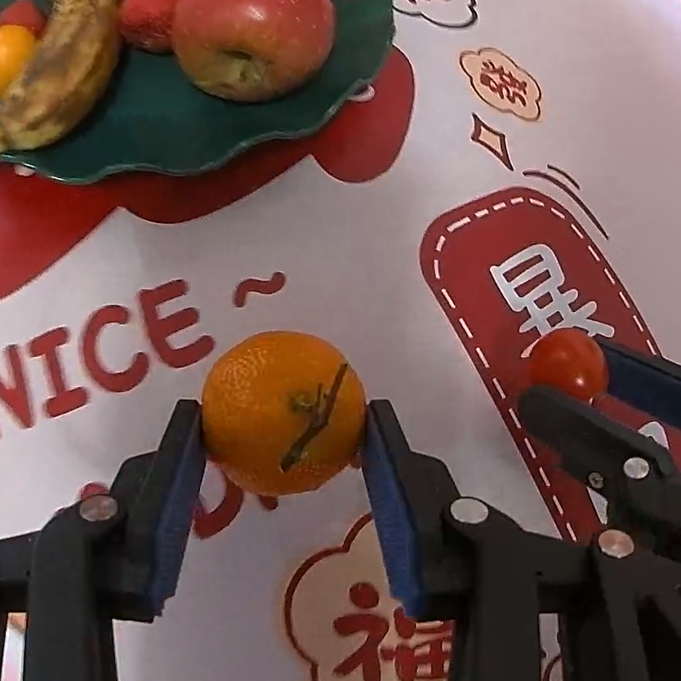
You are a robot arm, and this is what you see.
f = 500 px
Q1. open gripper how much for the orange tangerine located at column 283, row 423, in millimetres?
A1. Something like 37 millimetres.

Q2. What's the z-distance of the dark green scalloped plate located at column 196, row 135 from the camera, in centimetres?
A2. Maybe 19.3 centimetres.

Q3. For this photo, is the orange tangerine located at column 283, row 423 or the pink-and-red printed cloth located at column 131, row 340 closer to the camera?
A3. That would be the orange tangerine.

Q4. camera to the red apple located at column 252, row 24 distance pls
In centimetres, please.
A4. Estimated at 16.5 centimetres.

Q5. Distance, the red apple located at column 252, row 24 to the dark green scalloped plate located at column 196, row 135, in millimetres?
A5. Looks like 51 millimetres.

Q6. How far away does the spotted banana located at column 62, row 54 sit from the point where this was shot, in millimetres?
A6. 171 millimetres.

